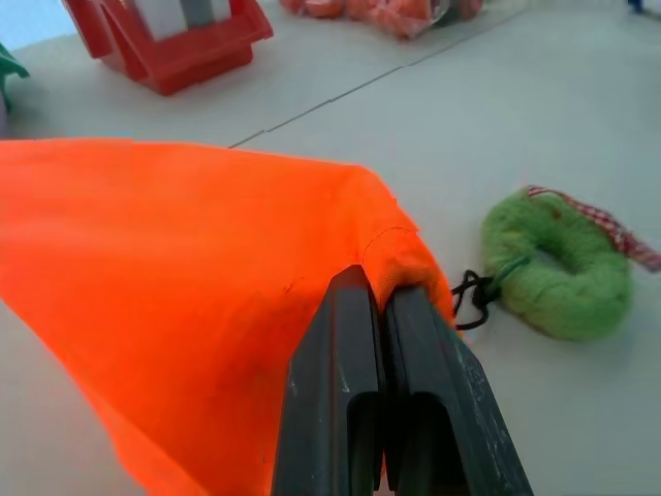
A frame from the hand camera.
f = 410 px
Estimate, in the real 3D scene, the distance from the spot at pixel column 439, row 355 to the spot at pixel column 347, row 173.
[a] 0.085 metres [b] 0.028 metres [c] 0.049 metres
[a]
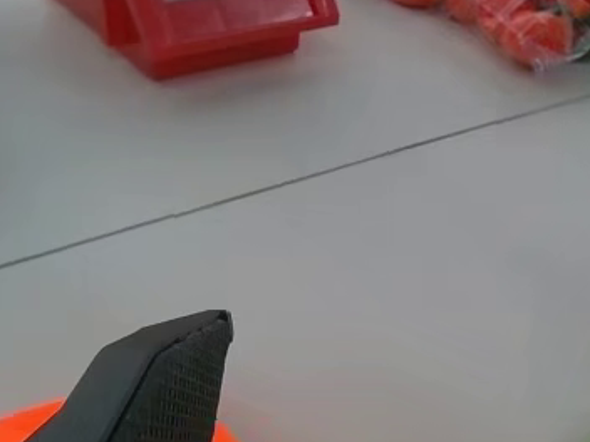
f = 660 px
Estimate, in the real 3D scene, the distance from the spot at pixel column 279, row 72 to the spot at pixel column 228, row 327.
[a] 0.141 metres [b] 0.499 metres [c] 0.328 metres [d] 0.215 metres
[c]
